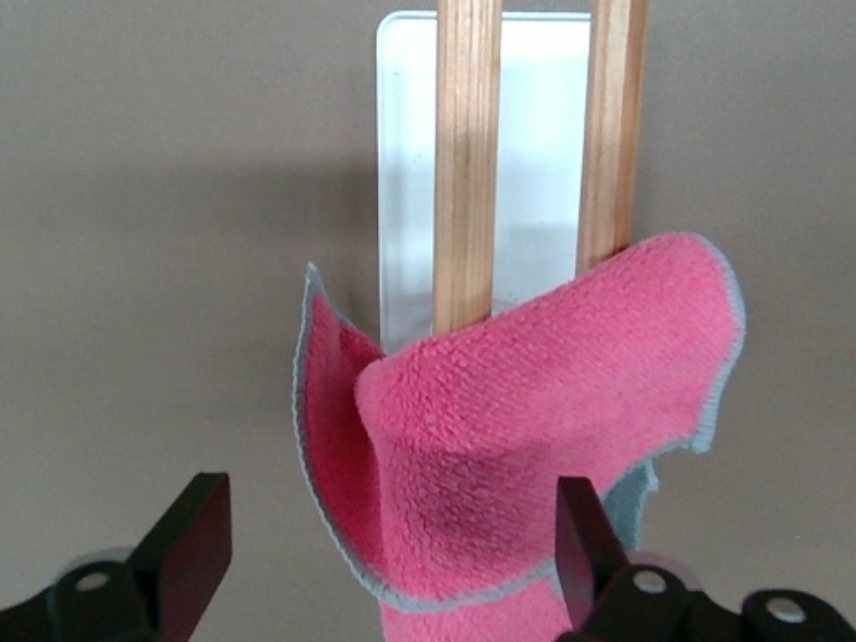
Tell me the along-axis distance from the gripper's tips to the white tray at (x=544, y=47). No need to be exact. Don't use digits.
Twelve centimetres
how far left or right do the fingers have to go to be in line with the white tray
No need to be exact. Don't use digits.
Five centimetres right
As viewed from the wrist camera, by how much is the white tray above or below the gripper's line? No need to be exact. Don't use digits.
Thirteen centimetres up
